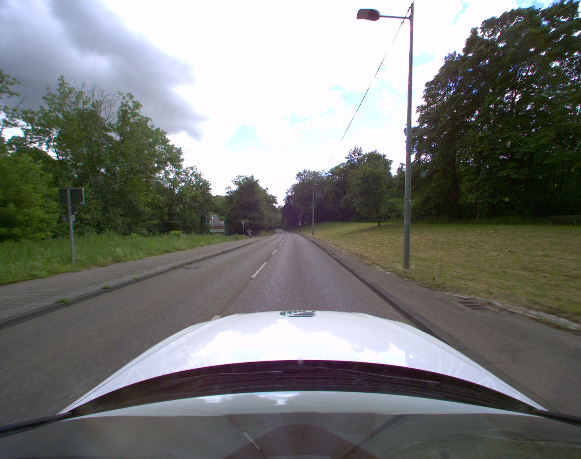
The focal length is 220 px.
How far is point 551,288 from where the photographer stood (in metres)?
4.39

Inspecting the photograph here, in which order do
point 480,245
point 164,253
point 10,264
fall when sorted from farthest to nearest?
1. point 164,253
2. point 480,245
3. point 10,264

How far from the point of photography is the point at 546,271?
17.8 ft

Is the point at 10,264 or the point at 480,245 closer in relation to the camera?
the point at 10,264

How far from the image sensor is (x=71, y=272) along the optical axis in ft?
23.8

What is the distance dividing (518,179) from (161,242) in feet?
93.7

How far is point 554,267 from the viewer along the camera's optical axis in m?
5.78

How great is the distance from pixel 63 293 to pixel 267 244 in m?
16.0

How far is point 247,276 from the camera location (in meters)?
6.95

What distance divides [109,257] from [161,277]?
4028 millimetres

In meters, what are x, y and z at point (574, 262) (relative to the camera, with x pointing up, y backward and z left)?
(-0.91, -5.93, -7.63)

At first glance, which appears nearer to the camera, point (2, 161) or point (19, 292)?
point (19, 292)

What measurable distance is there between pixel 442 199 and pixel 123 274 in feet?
103

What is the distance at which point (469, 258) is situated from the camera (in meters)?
7.53

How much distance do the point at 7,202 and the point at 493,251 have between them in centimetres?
3142

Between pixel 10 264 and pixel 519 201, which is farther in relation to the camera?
pixel 519 201

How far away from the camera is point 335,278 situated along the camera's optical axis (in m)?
6.60

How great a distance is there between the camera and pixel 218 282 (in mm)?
6196

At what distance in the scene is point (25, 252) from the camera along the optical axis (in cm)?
827

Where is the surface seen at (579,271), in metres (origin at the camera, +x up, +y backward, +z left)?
(-1.04, -5.31, -6.95)

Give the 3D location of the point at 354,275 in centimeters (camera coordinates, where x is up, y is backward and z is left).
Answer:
(-149, -697, -191)

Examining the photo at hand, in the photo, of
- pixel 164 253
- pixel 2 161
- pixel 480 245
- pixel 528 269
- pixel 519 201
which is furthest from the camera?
pixel 519 201

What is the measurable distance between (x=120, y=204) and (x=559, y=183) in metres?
45.5
